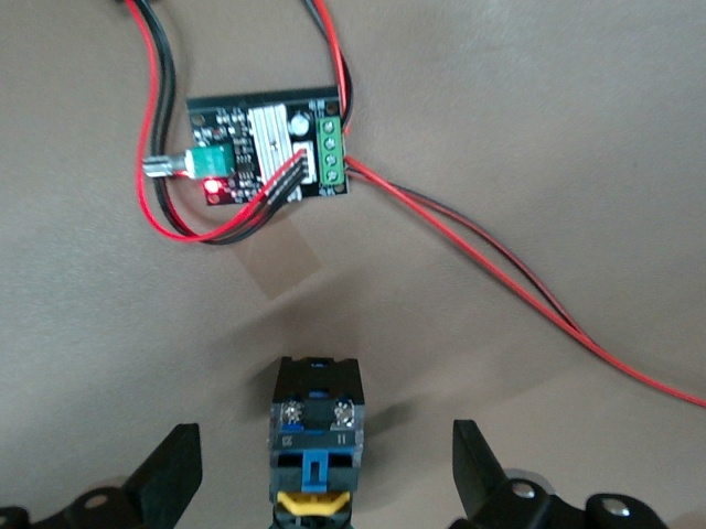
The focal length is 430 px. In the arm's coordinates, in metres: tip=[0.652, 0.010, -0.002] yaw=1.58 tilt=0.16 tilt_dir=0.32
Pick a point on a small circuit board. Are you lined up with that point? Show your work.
Small circuit board: at (268, 126)
Going straight down, the gripper lands at: (329, 430)
Gap right in the image ~ -0.016 m
Gap up in the image ~ 0.111 m
Image right, in the arm's axes = (cos(yaw), sin(yaw)) = (cos(1.58), sin(1.58)) = (-0.009, 1.000)
Image up, in the arm's axes = (-sin(yaw), cos(yaw)) = (-1.000, -0.009)
Move = gap right * image right + gap up * image up = -0.016 * (-0.009, 1.000) + 0.111 * (-1.000, -0.009) = (-0.111, -0.017) m
Target = tip + move = (0.652, 0.010) + (-0.111, -0.017) = (0.541, -0.007) m
Distance to move = sqrt((-0.111)**2 + (-0.017)**2) = 0.112 m
Lined up (within 0.02 m)? 0.112 >= 0.02, so no
